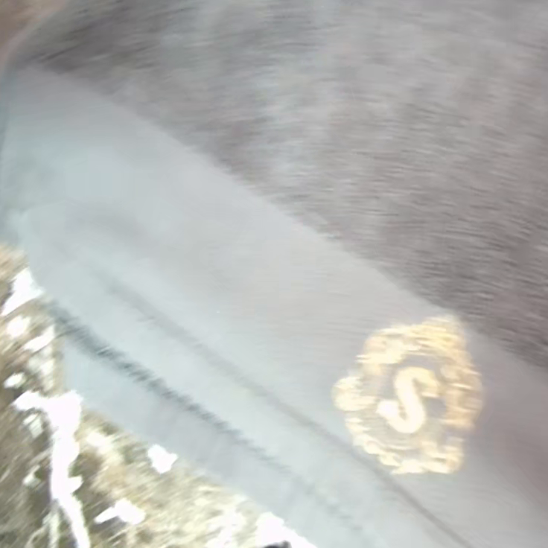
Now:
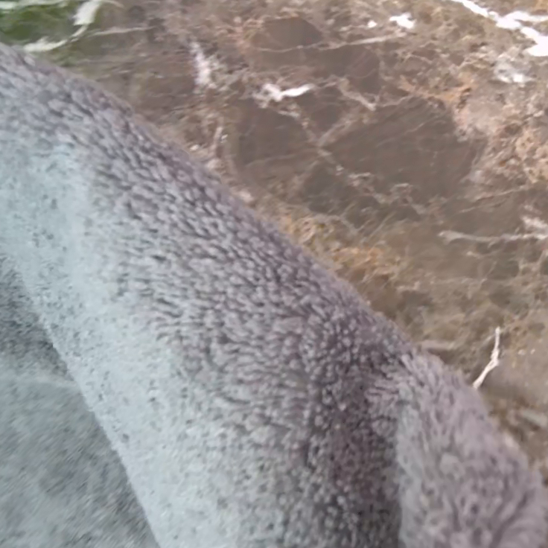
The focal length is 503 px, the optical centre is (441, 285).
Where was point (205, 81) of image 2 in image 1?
out of view
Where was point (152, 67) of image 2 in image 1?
out of view
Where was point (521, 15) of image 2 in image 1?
out of view
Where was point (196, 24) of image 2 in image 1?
out of view
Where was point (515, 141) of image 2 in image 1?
out of view
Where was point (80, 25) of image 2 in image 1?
out of view
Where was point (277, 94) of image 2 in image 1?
out of view
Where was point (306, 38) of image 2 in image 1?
out of view
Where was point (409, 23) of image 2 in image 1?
out of view
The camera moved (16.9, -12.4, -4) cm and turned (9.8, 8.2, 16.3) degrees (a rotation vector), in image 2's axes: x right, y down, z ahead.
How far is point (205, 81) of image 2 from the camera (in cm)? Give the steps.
Match in image 1: out of view, so can't triangulate
Depth ≈ 26.3 cm
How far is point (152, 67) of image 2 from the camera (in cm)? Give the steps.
Match in image 1: out of view, so can't triangulate
Depth ≈ 26.9 cm
